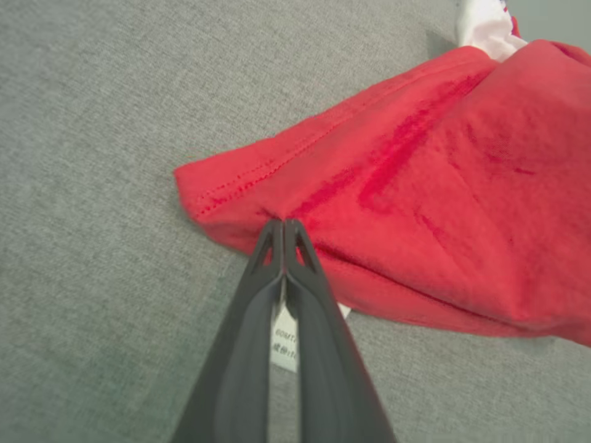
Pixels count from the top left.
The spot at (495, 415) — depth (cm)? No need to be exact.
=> Approx. 14 centimeters
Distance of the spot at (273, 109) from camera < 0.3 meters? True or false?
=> True
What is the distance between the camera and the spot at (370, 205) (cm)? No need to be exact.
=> Approx. 14 centimeters
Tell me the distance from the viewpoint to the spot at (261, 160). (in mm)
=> Approx. 129 millimeters
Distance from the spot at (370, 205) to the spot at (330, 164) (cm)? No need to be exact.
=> Approx. 3 centimeters
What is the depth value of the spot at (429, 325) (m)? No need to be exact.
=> Approx. 0.14 meters
